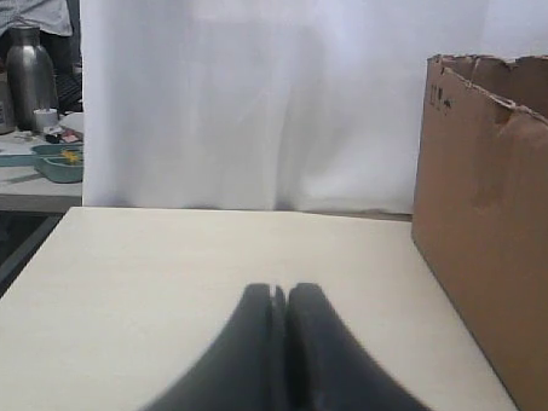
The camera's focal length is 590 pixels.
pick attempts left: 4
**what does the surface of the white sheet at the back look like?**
it looks smooth and plain with some faint wrinkles.

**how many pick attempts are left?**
4 attempts

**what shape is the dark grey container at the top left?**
it's a tall cylinder that narrows toward the top.

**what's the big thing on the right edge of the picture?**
a cardboard box

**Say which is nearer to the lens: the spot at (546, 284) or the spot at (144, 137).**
The nearer one is the spot at (546, 284).

